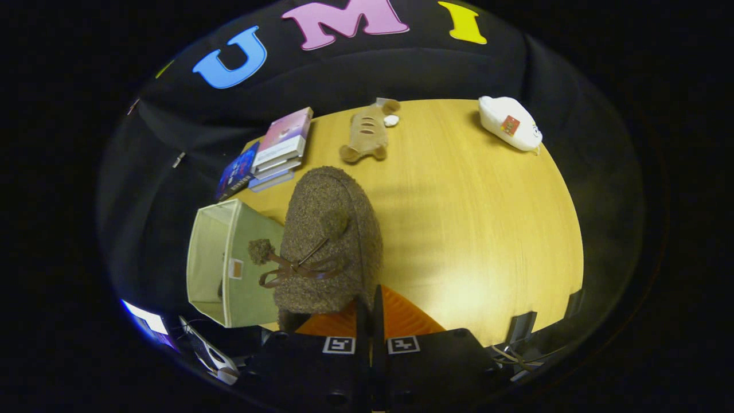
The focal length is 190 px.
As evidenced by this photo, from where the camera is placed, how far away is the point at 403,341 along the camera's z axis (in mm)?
64

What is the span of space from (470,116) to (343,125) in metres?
0.415

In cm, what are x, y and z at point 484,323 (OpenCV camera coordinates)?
(19.5, 22.0, 23.0)

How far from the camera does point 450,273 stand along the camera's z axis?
0.968 ft

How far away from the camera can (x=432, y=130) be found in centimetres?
45.2

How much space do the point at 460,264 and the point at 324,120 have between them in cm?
68.5

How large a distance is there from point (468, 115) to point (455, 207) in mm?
374

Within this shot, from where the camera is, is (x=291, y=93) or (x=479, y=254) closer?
(x=479, y=254)

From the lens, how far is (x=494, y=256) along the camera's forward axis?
0.280 m

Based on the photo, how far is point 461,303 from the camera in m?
0.265

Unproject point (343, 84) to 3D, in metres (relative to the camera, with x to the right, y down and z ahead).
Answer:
(-0.112, -0.554, 0.538)

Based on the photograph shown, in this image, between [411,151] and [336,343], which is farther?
[411,151]

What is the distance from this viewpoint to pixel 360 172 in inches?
17.68

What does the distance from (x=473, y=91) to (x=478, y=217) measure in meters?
0.666

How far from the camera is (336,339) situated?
0.212 feet

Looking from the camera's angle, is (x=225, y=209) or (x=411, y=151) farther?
(x=411, y=151)

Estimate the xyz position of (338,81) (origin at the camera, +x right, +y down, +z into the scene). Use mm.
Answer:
(-130, -559, 521)

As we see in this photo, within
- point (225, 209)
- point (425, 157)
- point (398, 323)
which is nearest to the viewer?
point (398, 323)

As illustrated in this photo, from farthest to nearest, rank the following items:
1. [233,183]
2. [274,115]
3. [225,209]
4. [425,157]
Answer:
[274,115]
[233,183]
[425,157]
[225,209]

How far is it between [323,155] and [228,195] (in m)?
0.413

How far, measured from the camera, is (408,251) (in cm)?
33.7

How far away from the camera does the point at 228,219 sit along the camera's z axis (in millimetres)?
369

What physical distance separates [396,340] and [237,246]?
1.043 ft
